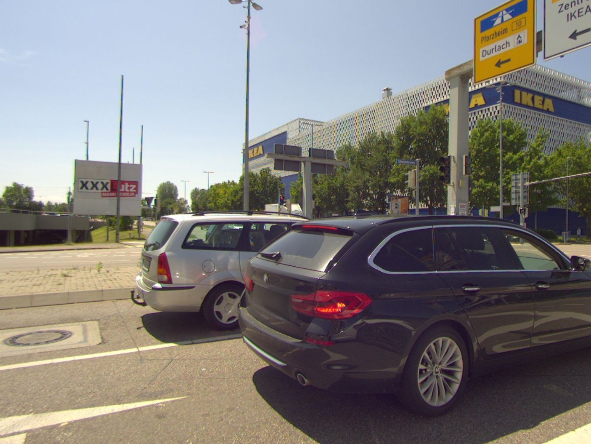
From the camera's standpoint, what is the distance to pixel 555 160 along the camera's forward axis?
171 ft

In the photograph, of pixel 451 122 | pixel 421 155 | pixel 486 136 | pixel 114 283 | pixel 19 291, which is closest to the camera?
pixel 19 291

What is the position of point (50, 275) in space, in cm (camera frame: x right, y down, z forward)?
(-518, 108, 903)

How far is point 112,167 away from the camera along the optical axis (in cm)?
3481

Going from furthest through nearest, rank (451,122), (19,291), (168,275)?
1. (451,122)
2. (19,291)
3. (168,275)

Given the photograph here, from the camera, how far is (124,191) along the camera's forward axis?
1384 inches

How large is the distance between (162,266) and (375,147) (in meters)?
71.9

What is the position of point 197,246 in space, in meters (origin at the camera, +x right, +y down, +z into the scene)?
(-1.26, 0.30, 5.37)

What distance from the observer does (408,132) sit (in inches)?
2547

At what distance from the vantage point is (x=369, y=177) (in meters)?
70.4

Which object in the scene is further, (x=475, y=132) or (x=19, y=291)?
(x=475, y=132)

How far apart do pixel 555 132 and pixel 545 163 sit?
27.1m

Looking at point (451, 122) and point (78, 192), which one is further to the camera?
point (78, 192)

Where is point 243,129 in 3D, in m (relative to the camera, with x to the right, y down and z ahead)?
(-2.98, -5.15, 24.14)

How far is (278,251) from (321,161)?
89.6 ft

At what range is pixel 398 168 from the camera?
62.8 meters

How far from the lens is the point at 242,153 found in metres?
24.3

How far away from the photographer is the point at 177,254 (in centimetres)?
516

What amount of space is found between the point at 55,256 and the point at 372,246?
17456 mm

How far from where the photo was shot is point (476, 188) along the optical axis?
50488 millimetres

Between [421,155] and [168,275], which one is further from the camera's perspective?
[421,155]

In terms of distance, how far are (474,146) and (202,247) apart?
174ft

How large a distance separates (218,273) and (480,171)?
182ft
